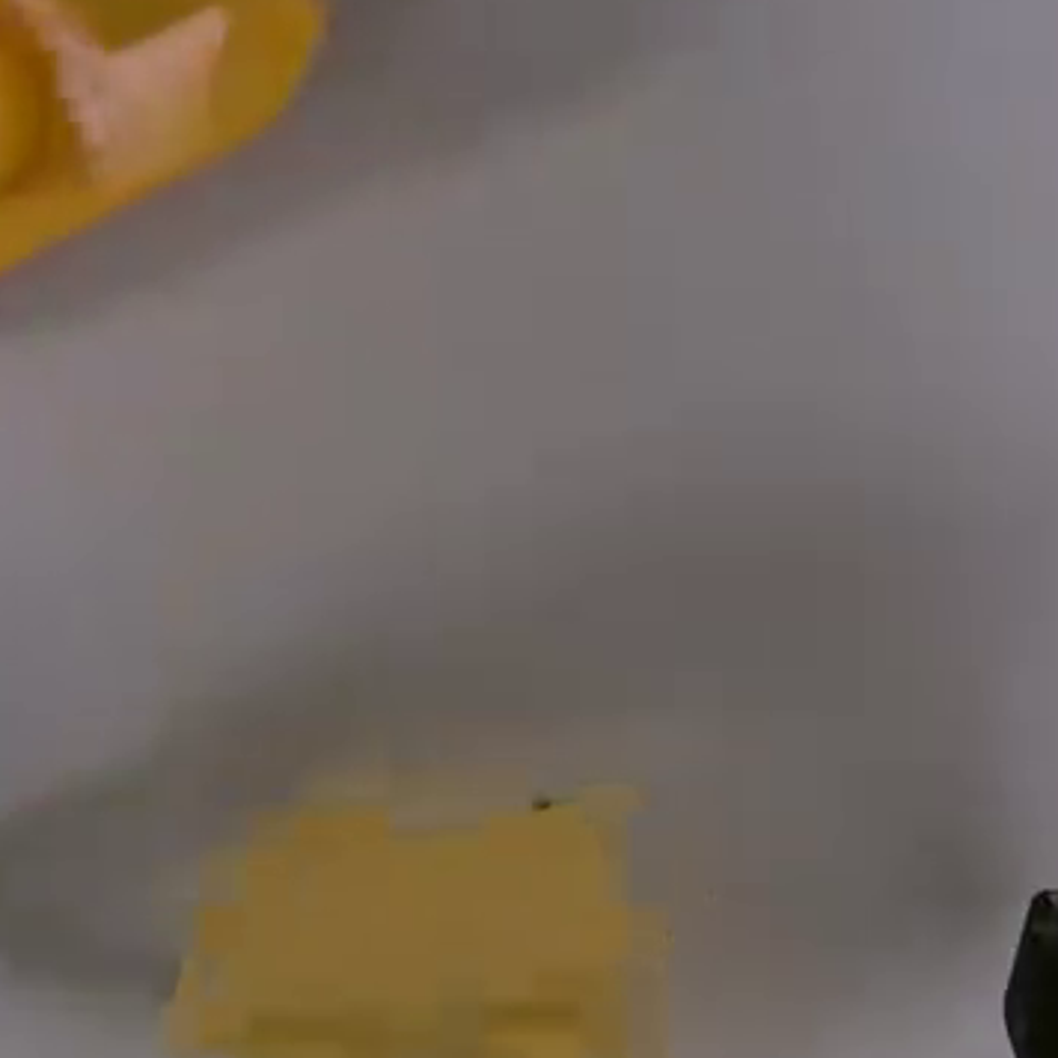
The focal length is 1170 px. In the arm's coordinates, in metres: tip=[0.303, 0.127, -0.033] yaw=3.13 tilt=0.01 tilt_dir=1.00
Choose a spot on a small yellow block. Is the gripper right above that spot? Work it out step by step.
Small yellow block: at (423, 988)
Going straight down, the gripper lands at: (448, 967)
Error right in the picture ≈ -0.002 m
Error up in the picture ≈ 0.012 m
Picture right, in the arm's axes = (cos(yaw), sin(yaw)) = (cos(3.13), sin(3.13)) = (-1.000, 0.012)
Picture up, in the arm's axes = (-sin(yaw), cos(yaw)) = (-0.012, -1.000)
Move = error right × picture right + error up × picture up = -0.002 × (-1.000, 0.012) + 0.012 × (-0.012, -1.000) = (0.002, -0.012) m
New position = tip + move = (0.303, 0.127) + (0.002, -0.012) = (0.305, 0.115) m
Length of the move = √(0.002² + (-0.012)²) = 0.012 m
Lined up (within 0.02 m)? 0.012 < 0.02, so yes
